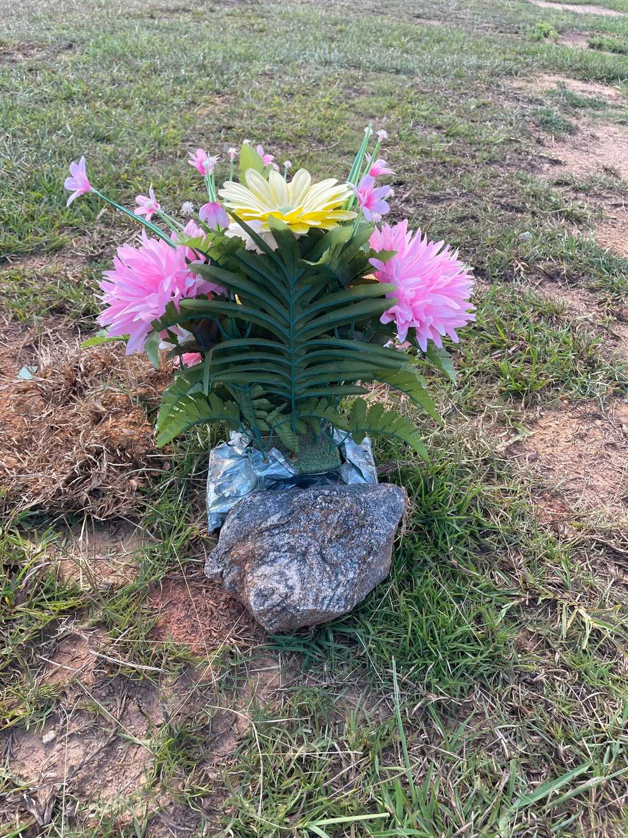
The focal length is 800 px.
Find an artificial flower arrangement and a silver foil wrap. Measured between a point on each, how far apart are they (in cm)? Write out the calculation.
Artificial flower arrangement: pixel (285, 304), depth ≈ 71.8 cm
Silver foil wrap: pixel (268, 470), depth ≈ 86.4 cm
Difference across the image ≈ 16.1 cm
Depth difference = 86.4 − 71.8 = 14.6 cm
Distance = √(difference across the image² + depth difference²) = √(16.1² + 14.6²) = 21.7 cm
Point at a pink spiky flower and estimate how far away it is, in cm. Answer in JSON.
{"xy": [423, 285], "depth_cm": 70.5}
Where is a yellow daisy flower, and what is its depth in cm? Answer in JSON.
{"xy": [287, 200], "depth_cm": 70.0}
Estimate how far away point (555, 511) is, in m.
0.967
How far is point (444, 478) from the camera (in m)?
0.960
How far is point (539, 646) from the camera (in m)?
0.826
